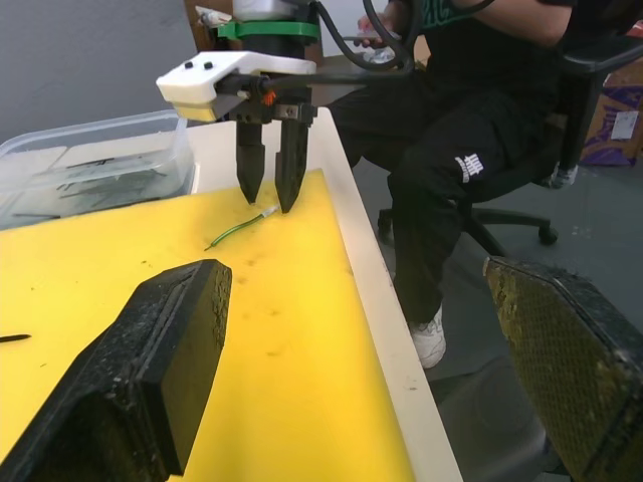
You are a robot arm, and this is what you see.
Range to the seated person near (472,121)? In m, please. 0.850 m.
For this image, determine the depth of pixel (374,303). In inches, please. 10.2 in.
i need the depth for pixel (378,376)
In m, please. 0.209 m.
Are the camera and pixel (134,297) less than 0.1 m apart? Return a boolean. True
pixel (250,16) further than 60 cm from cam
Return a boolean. False
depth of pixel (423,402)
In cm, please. 20.4 cm.
